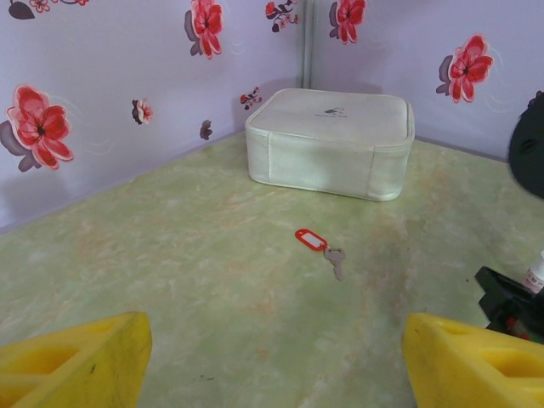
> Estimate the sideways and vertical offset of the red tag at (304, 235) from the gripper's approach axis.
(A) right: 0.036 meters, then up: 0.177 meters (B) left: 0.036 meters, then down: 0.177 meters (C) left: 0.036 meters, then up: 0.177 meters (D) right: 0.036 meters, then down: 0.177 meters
D
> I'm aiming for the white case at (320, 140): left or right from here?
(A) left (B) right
B
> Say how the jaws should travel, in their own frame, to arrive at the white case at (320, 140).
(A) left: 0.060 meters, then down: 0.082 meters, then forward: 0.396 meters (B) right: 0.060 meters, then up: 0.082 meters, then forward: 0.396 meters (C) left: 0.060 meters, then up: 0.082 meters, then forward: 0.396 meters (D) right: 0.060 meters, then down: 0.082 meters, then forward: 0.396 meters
D
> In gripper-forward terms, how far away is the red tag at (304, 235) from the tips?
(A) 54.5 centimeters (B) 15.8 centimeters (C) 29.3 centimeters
C
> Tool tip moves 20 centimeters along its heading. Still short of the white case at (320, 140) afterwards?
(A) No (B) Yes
B
